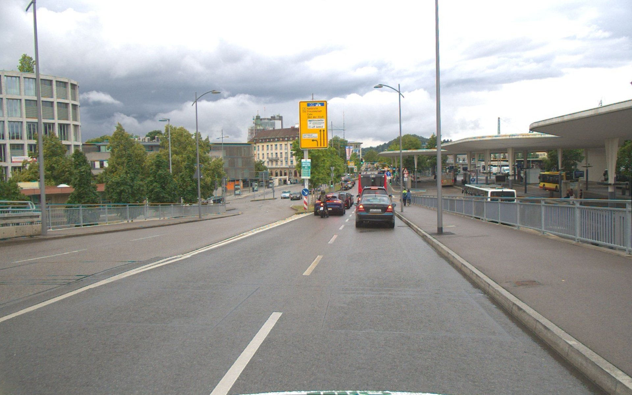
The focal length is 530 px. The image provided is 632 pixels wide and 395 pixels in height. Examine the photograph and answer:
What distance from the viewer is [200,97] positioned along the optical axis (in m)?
37.7

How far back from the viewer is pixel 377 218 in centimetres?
2227

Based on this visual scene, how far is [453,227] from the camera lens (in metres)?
19.0

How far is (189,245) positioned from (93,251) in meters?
2.65

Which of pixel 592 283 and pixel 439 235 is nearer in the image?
pixel 592 283

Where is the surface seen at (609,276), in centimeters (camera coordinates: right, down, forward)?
(432, 117, 796)

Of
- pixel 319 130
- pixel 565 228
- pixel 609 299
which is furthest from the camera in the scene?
pixel 319 130

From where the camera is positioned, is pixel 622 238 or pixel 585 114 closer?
pixel 622 238

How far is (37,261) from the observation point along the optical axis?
11498 millimetres

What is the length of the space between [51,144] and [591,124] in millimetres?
62475

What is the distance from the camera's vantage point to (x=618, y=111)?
21512 mm

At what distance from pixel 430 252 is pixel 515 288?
18.8 feet

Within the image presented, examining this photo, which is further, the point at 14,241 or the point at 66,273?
the point at 14,241

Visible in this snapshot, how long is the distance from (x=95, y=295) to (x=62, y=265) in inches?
143

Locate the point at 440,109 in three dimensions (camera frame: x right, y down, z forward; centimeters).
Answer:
(383, -260, 1709)

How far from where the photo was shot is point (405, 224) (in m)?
24.3

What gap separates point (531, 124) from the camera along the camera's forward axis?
109 feet

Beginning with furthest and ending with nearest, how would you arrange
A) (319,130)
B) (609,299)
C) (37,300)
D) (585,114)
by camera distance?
1. (319,130)
2. (585,114)
3. (37,300)
4. (609,299)

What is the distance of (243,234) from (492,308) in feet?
41.9

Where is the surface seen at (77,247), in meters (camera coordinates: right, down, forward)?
(-7.00, 1.45, 15.28)

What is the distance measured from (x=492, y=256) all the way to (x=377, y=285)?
142 inches

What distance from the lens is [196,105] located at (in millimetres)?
37527

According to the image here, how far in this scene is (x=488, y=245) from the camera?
12882mm
